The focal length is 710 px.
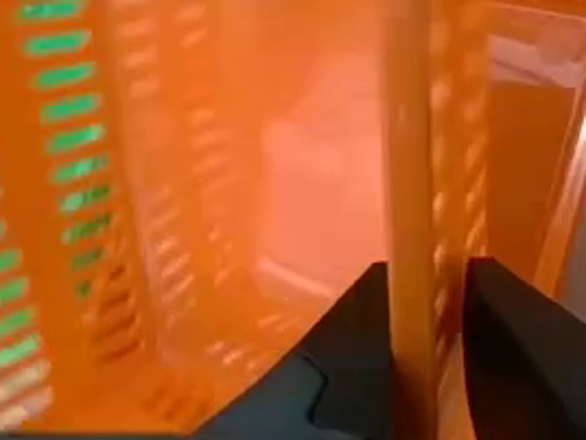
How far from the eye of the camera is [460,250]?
0.313 ft

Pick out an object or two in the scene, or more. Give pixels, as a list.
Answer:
- tilted orange basket [112, 79]

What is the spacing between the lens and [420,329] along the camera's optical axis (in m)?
0.081

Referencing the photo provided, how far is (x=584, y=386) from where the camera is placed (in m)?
0.065

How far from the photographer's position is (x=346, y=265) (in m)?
0.203

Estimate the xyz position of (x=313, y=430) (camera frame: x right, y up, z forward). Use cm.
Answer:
(0.2, -1.7, 6.0)

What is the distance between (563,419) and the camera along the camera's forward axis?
63 millimetres

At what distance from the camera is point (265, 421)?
6.2 cm

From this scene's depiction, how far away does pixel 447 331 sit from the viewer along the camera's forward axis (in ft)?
0.295

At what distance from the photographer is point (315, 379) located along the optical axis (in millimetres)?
69
